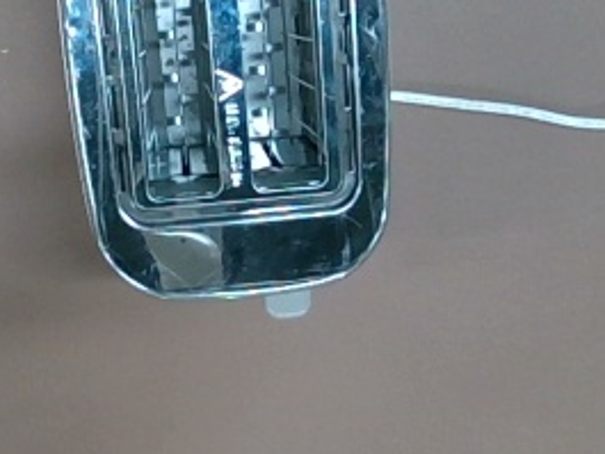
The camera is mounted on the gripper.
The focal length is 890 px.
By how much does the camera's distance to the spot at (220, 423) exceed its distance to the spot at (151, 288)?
The distance from the camera to the spot at (220, 423) exceeds that to the spot at (151, 288) by 0.217 m.
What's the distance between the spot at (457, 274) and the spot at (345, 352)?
The spot at (457, 274) and the spot at (345, 352) sit about 0.097 m from each other.
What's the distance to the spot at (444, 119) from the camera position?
Measured from the camera, the spot at (444, 119) is 0.623 m away.
